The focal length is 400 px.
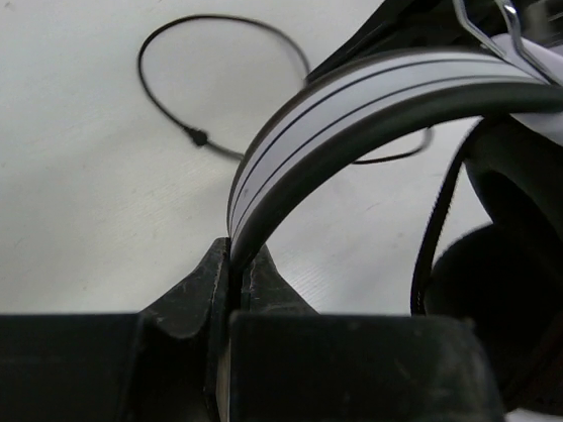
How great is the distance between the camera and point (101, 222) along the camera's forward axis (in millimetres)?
376

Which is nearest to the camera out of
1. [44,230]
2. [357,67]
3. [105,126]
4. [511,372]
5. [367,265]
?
[357,67]

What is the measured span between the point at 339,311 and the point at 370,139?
0.387 m

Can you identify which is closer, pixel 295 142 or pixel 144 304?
pixel 295 142

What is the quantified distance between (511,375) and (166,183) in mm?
333

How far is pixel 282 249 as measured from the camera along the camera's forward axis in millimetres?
441

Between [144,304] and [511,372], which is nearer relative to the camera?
[511,372]

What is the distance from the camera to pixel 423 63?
10.3 centimetres

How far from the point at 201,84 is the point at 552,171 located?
1.235ft

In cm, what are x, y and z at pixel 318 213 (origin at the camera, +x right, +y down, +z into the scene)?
(4.3, 0.3, 46.3)

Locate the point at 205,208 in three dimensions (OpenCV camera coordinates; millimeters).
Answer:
(-80, -3, 416)

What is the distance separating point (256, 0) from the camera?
0.477 m

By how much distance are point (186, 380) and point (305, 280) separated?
15.59 inches

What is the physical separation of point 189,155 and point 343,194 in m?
0.186

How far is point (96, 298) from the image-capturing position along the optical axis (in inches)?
14.37

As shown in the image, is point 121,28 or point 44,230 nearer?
point 44,230

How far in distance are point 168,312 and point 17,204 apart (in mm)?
352

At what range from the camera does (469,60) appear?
0.336ft

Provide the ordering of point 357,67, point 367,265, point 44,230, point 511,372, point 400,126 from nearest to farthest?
point 400,126 → point 357,67 → point 511,372 → point 44,230 → point 367,265

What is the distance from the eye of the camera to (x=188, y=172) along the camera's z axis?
41.5 centimetres

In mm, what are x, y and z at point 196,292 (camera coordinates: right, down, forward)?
(-20, 19, 93)

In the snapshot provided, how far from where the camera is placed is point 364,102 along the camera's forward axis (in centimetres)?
9.9

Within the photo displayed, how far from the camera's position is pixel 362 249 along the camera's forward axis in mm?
476
